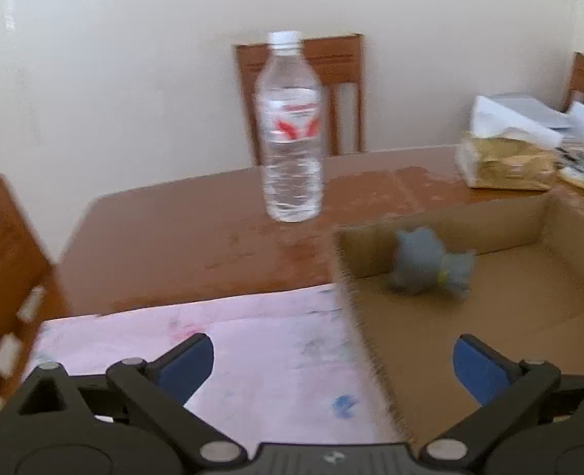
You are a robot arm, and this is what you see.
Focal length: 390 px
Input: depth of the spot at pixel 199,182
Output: 58.6 cm.
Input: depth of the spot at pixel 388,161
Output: 58.9 cm.
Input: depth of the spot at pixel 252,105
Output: 110.8 cm.
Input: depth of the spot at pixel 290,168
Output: 43.2 cm.
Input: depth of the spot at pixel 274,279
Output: 38.8 cm.
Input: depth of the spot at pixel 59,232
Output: 130.5 cm.
